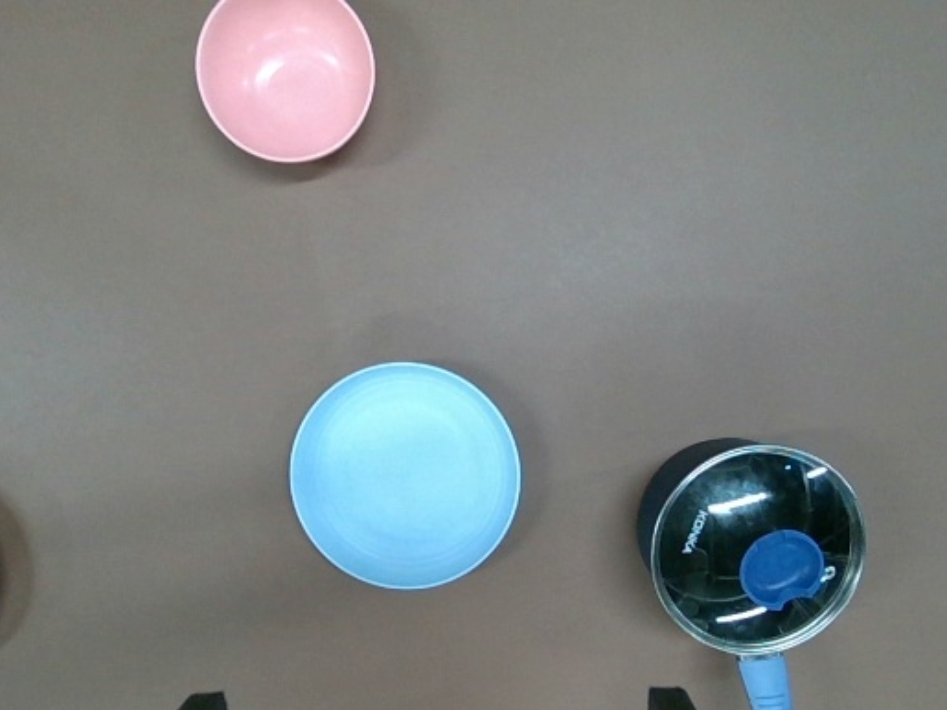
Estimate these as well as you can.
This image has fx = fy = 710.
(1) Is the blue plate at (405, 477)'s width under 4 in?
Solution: no
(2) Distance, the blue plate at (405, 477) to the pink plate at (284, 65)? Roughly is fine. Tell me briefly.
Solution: Close to 14 in.
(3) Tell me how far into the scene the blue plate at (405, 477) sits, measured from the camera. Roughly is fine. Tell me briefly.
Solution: 25 in from the camera.
